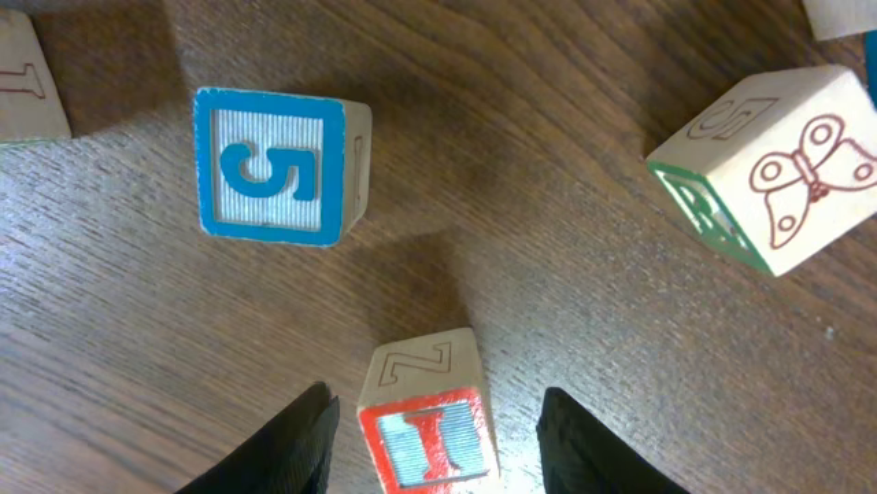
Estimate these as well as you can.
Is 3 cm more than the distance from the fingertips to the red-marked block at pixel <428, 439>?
Yes.
